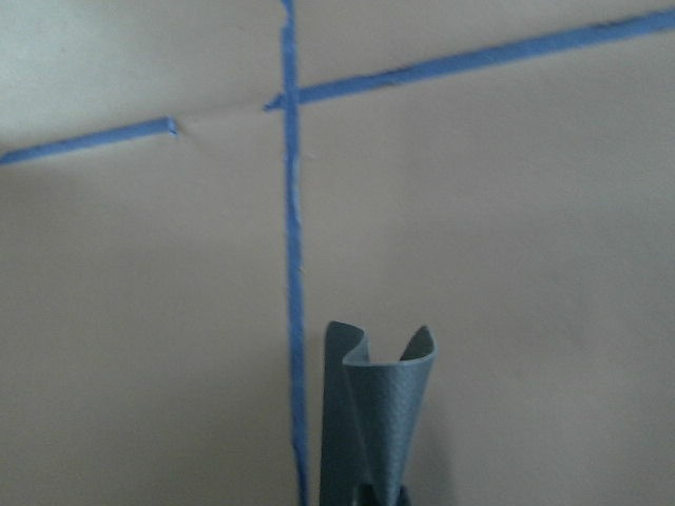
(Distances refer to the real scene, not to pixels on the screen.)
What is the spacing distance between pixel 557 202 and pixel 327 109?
0.443 feet

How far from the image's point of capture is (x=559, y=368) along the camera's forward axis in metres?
0.224

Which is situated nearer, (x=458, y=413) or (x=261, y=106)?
(x=458, y=413)

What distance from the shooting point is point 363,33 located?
27.7 cm

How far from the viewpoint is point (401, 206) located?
0.853ft

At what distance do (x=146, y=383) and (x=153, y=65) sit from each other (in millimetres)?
214

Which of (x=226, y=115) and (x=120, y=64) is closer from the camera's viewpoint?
(x=226, y=115)

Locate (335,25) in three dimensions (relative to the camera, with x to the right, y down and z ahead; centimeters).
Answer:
(-0.2, -13.2, 28.5)

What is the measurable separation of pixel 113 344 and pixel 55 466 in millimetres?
98

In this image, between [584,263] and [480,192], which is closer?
[584,263]

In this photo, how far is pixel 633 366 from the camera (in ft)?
0.700

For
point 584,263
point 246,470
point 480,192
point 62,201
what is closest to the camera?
point 584,263

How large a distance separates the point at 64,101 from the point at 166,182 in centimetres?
12.2

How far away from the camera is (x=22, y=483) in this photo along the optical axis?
34.5 centimetres

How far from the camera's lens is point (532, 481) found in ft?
0.736

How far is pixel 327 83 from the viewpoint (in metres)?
0.283

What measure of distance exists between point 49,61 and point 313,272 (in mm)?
283

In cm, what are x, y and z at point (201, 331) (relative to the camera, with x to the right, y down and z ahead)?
(-8.4, 4.9, 30.0)

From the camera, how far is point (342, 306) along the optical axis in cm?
26.7

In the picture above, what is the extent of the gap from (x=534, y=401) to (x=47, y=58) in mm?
414

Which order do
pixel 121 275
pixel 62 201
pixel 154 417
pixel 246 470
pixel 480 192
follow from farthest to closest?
pixel 62 201 > pixel 121 275 > pixel 154 417 > pixel 246 470 > pixel 480 192

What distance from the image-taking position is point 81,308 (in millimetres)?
339

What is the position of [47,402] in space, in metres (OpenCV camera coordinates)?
(-0.205, 0.107, 0.343)
